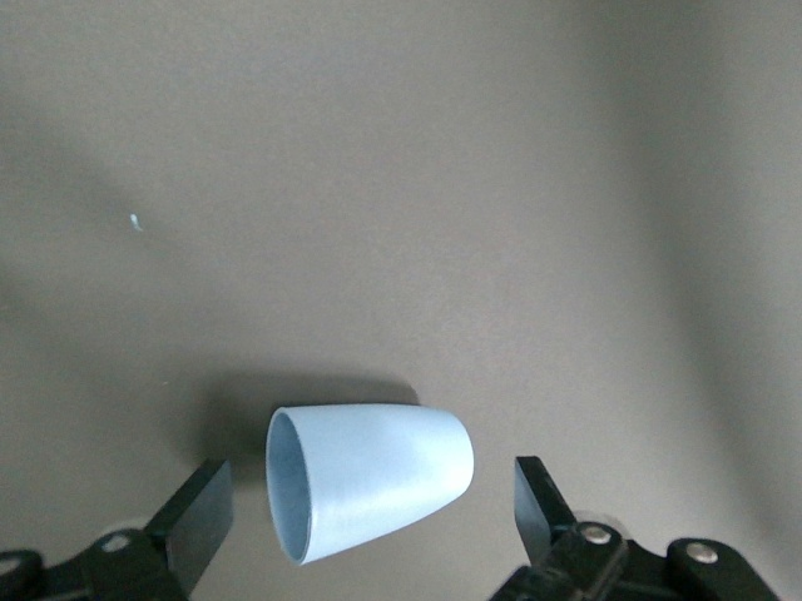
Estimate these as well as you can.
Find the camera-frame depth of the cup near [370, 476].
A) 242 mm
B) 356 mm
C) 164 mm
A
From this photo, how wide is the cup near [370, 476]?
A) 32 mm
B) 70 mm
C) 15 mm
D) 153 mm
B
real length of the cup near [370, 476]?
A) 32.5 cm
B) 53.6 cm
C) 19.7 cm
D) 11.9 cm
D
